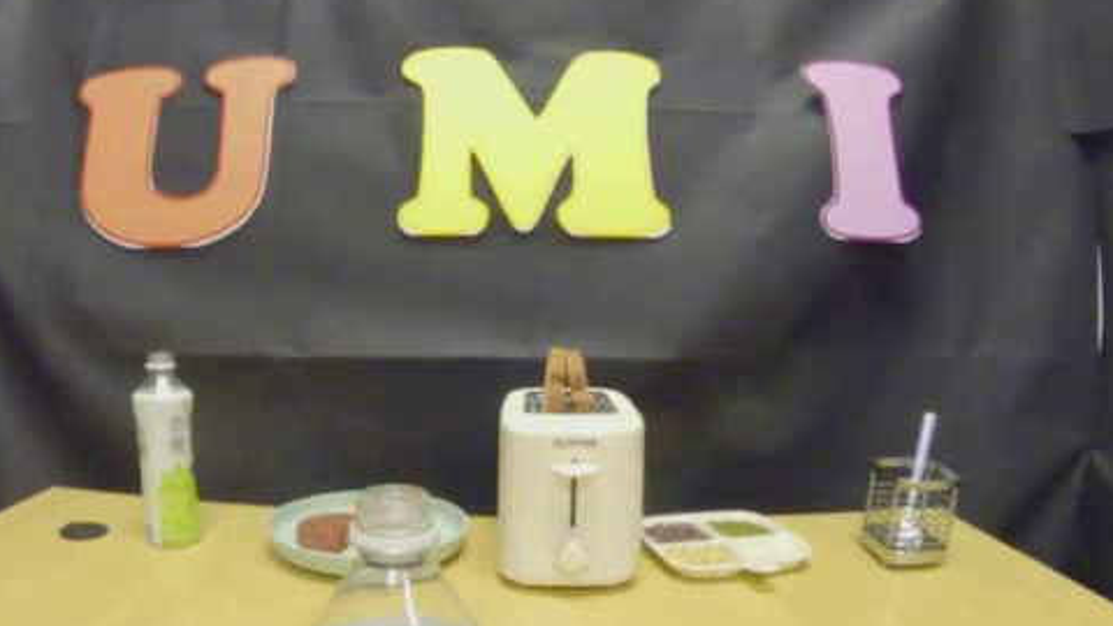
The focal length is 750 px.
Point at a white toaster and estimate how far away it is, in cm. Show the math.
Location: (566, 448)
Endpoints: (499, 486), (643, 486)
Size in pixels = 643 - 499 = 144 px
True size ≈ 11.8 cm
Depth = focal length × true size / size in pixels = 750 × 11.8 / 144 = 61.5 cm
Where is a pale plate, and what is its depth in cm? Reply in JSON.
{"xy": [330, 499], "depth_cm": 77.2}
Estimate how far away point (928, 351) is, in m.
0.919
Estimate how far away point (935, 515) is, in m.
0.635
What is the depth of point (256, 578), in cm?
61.2
